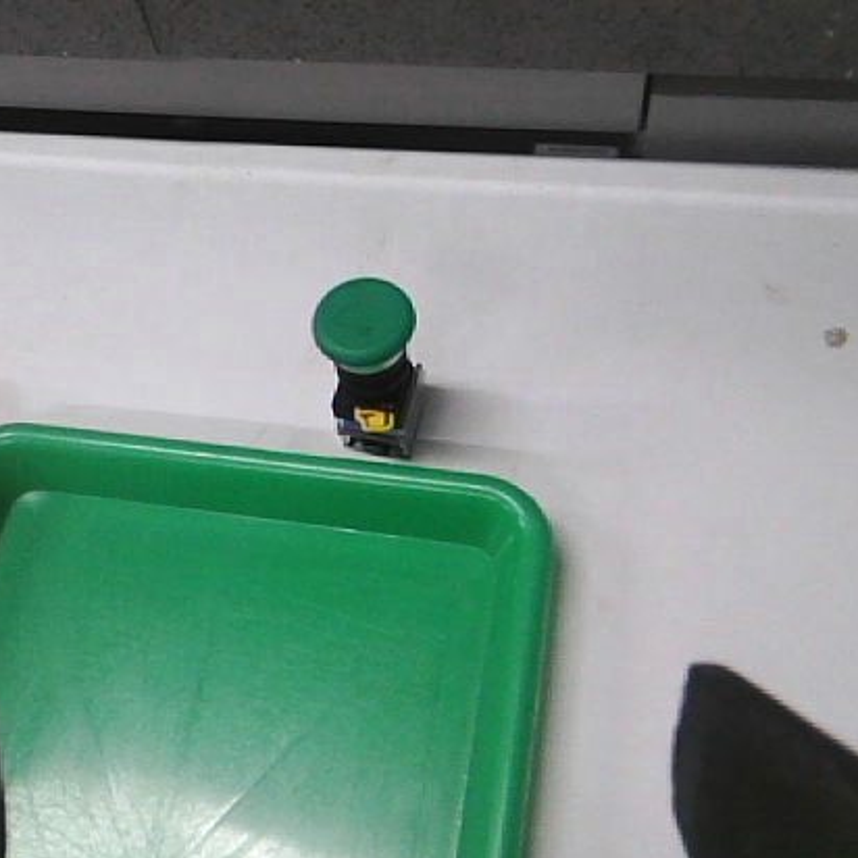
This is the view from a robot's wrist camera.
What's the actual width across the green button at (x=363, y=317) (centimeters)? ~3.7cm
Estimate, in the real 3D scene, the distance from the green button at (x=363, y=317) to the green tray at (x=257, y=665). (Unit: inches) ~5.5in
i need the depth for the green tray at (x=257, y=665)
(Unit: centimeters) ~39.6cm
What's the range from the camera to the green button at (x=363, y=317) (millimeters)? ~373mm
